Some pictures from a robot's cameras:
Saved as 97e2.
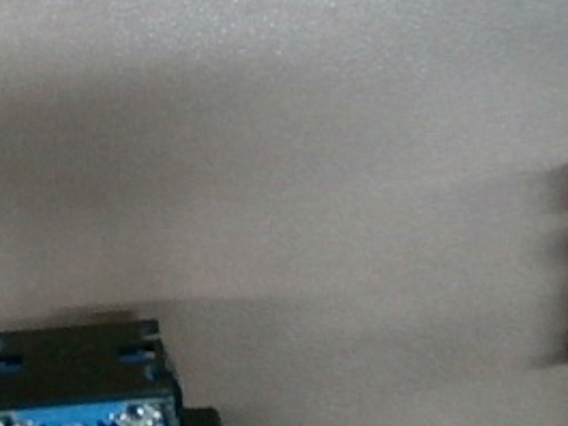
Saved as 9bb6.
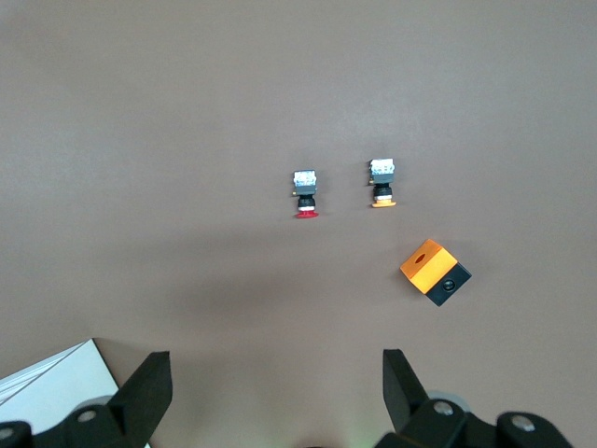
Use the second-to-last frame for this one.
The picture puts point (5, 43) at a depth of 14.6 centimeters.
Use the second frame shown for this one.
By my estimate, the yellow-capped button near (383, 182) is 58.0 centimeters from the camera.
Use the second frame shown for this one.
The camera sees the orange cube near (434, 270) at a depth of 54.9 centimeters.
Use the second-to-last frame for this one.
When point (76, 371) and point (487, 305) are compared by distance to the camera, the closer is point (76, 371).
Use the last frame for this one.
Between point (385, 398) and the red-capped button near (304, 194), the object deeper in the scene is the red-capped button near (304, 194).
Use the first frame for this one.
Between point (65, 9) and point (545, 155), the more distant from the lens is point (545, 155).
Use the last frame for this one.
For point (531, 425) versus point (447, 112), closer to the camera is point (531, 425).
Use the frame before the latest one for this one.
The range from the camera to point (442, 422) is 17.8 centimeters.
